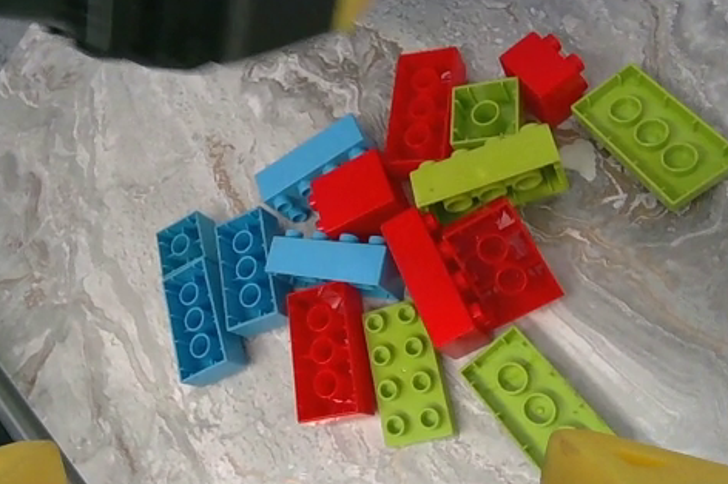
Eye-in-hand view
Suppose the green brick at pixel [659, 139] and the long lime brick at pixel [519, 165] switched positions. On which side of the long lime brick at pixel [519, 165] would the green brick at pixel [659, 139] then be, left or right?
left
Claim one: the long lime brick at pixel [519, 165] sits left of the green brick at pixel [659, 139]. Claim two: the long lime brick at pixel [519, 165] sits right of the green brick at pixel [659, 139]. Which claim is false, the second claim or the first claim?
the second claim
